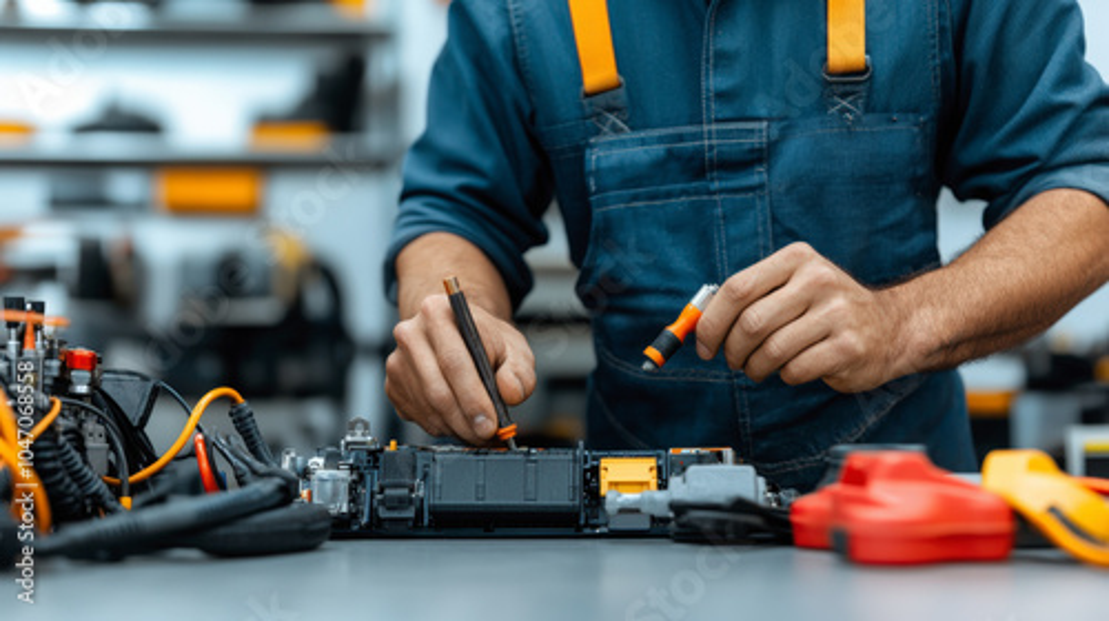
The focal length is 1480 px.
1. what is distance between the red tool at (903,513) and the orange-handled screwdriver at (677,329)
Approx. 1.1 ft.
2. Using depth, how far is the black cable at (160,522) from the orange object on shelf at (209,189)?
Approx. 8.1 ft.
3. Which is closer to the camera if you compare the orange object on shelf at (209,189) and the black cable at (160,522)?
The black cable.
4. Can you estimate how far the black pencil at (480,360) is from the point at (566,116)?
Approx. 1.4 ft.
5. The orange wire at (182,435) to the point at (841,103), how far?
Approx. 2.4 ft.
6. Would the red tool be farther from the viewpoint than the black pencil? True or false?
False.
7. Would the orange-handled screwdriver be more than 2 ft from the camera in this shot? True or false?
True.
